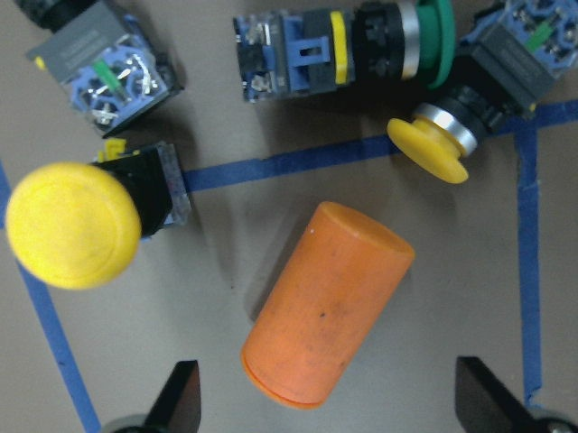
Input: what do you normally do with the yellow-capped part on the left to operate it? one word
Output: Press
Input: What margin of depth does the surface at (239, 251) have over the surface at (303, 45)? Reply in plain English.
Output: Estimated 57 millimeters.
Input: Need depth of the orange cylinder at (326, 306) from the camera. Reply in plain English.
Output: Roughly 166 millimeters from the viewpoint.
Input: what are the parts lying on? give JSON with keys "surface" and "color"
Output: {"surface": "flat tabletop", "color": "grey"}
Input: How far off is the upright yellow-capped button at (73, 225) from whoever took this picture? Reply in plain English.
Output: Maybe 117 millimeters.
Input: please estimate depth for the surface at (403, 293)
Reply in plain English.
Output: Approximately 211 millimeters.
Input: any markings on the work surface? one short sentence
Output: Yes, straight lines of blue tape run across it.
